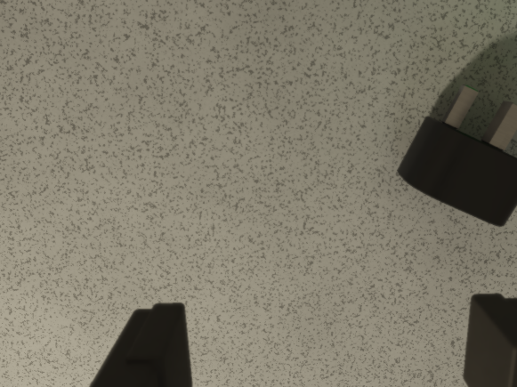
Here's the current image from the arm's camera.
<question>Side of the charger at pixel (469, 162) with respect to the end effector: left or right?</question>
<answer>Right</answer>
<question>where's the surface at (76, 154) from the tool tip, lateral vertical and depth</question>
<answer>Left 101 millimetres, up 28 millimetres, forward 104 millimetres</answer>
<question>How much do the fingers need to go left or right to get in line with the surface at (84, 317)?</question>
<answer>Left 109 millimetres</answer>
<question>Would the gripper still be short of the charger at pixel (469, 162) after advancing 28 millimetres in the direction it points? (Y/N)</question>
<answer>Y</answer>
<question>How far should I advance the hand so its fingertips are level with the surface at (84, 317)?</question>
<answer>107 millimetres</answer>
